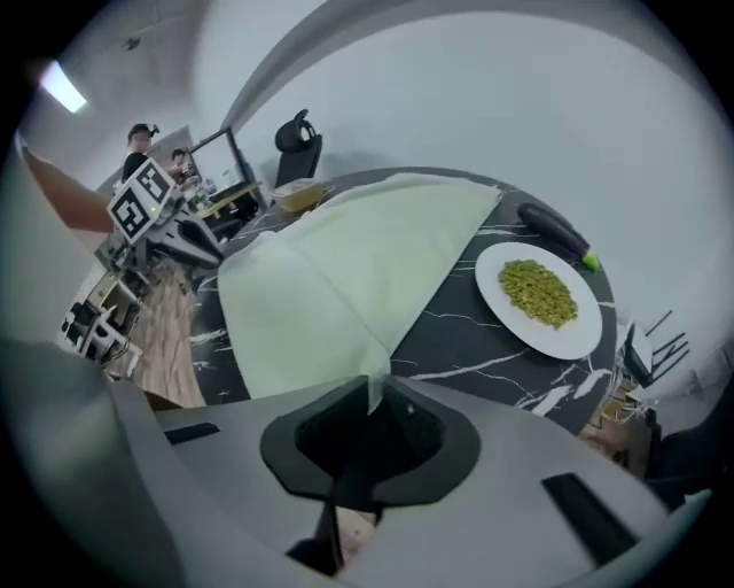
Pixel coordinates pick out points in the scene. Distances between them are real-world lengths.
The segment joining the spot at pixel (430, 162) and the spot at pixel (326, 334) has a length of 31 in.
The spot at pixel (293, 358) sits 5 in from the camera.
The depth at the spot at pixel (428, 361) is 5 in.
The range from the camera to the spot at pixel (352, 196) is 14 in.
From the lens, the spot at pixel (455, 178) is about 16 in away.
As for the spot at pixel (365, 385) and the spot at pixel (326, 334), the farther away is the spot at pixel (326, 334).
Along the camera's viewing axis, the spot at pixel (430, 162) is 24 in out.
